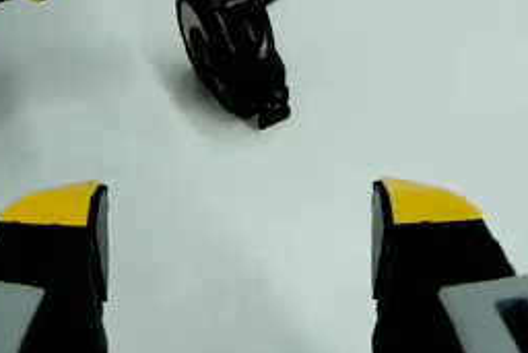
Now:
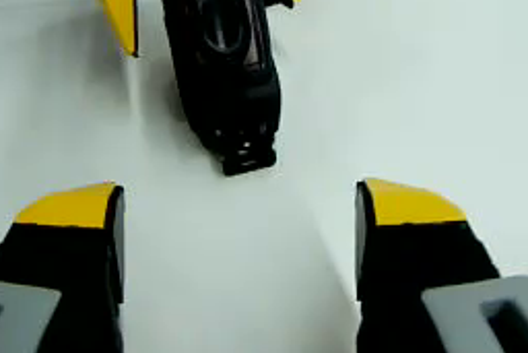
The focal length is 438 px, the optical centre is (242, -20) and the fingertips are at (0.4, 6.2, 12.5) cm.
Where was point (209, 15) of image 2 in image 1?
[237, 21]
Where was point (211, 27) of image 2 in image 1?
[239, 29]
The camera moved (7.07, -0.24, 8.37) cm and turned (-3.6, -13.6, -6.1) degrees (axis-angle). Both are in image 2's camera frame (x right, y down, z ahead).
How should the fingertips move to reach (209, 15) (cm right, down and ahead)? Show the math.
Same point in image 1: (237, 21)
Lens distortion: small
Without the rotation = (237, 21) rotated by (3.6, 13.6, 6.1) degrees = (339, -1)
Disparity in x = 339 - 209 = 130 px
Pixels from centre = 339 - 242 = 97 px
Depth = (focal length * move right - pixels from centre * move ahead) / disparity = (438 * 7.07 - 97 * 8.37) / 130 = (3096.66 - 811.89) / 130 = 2284.77 / 130 = 17.6 cm
Right of the camera = (x - centre x) * depth / focal length = (209 - 242) * 17.6 / 438 = -1.3 cm
Down from the camera = (y - centre y) * depth / focal length = (15 - (-20)) * 17.6 / 438 = 1.4 cm
Offset = (right, down, depth) - fingertips = (-1.3, 1.4, 17.6) - (0.4, 6.2, 12.5) = (-1.7, -4.8, 5.1) cm
Between the fingers? no
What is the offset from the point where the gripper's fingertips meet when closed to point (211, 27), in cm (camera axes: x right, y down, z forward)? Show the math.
Same point in image 1: (239, 29)
Lens distortion: small
Without the rotation = (239, 29) rotated by (3.6, 13.6, 6.1) degrees = (340, 7)
Disparity in x = 340 - 211 = 129 px
Pixels from centre = 340 - 242 = 98 px
Depth = (focal length * move right - pixels from centre * move ahead) / disparity = (438 * 7.07 - 98 * 8.37) / 129 = (3096.66 - 820.26) / 129 = 2276.4 / 129 = 17.6 cm
Right of the camera = (x - centre x) * depth / focal length = (211 - 242) * 17.6 / 438 = -1.2 cm
Down from the camera = (y - centre y) * depth / focal length = (27 - (-20)) * 17.6 / 438 = 1.9 cm
Offset = (right, down, depth) - fingertips = (-1.2, 1.9, 17.6) - (0.4, 6.2, 12.5) = (-1.6, -4.3, 5.1) cm
Between the fingers? no
